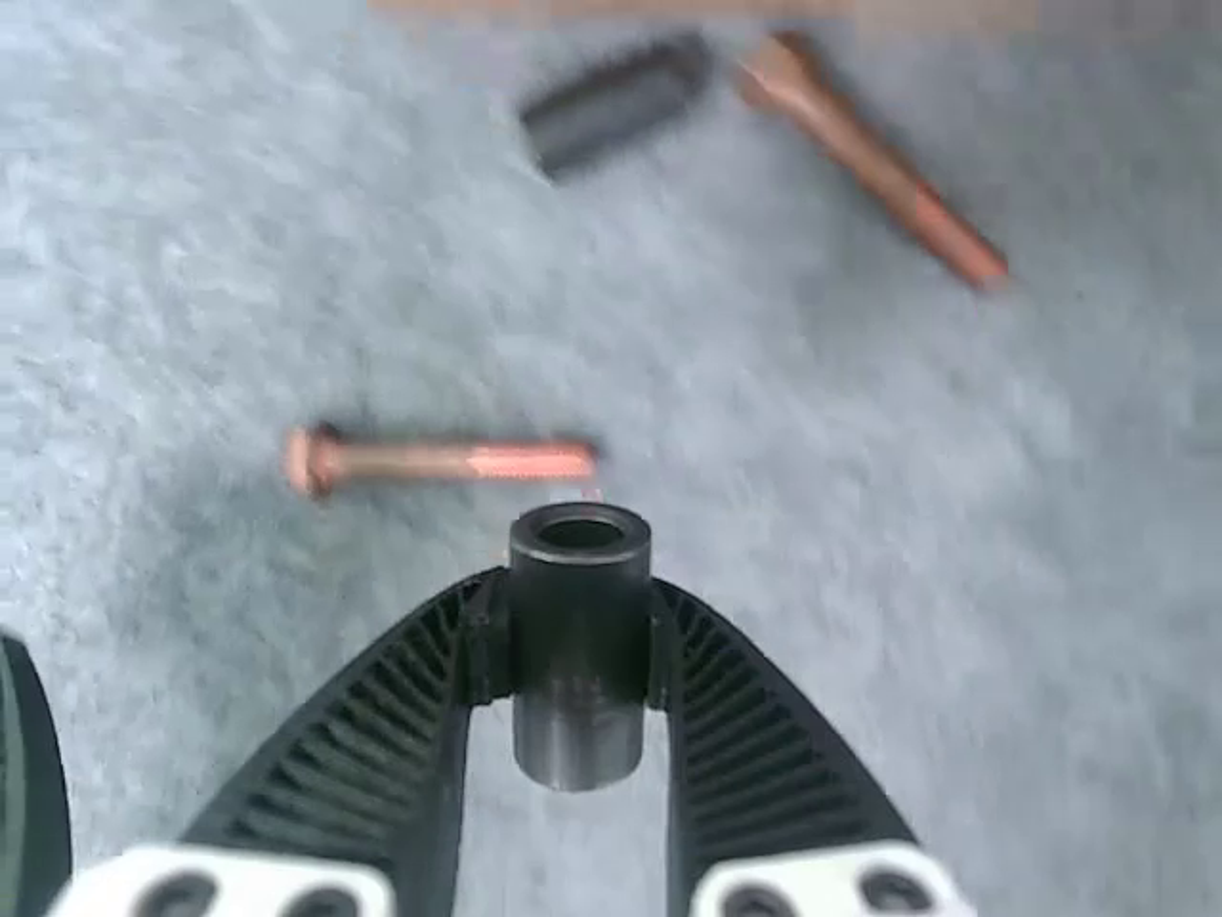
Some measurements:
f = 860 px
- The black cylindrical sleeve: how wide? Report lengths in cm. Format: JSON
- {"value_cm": 1.9}
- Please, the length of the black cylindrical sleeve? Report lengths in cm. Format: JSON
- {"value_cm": 4.3}
